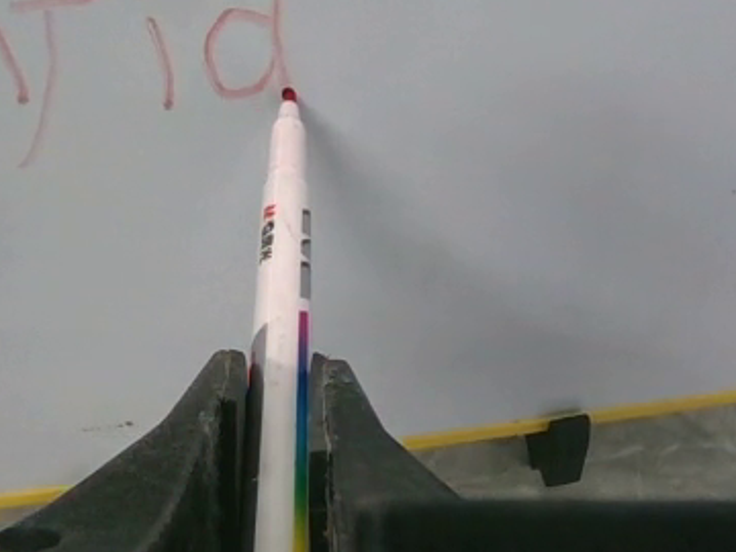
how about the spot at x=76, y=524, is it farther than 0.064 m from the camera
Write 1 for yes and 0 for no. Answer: 1
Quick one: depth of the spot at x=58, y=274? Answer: approximately 0.225 m
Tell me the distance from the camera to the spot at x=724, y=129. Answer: approximately 0.230 m
